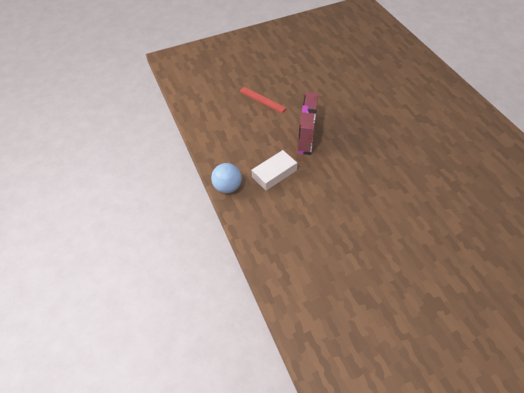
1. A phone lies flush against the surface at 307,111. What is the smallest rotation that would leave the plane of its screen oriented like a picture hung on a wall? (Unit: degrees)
90 degrees.
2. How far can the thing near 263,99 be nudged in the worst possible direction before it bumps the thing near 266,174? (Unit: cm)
15 centimetres.
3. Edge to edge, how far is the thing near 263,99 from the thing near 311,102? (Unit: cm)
6 centimetres.
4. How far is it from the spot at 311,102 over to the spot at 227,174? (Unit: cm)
27 centimetres.
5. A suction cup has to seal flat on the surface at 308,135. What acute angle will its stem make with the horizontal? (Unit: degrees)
0 degrees.
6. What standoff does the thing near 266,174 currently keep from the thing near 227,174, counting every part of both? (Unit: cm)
3 centimetres.
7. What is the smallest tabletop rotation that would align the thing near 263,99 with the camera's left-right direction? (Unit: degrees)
37 degrees.
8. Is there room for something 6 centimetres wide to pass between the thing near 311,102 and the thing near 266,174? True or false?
False.
